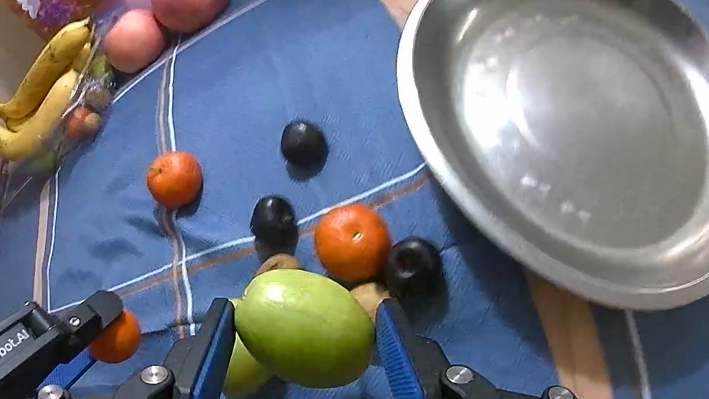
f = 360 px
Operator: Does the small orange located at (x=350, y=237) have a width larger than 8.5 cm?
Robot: no
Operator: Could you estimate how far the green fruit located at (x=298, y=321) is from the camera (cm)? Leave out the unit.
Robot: 10.8
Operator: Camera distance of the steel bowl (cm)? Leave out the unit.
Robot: 14.9
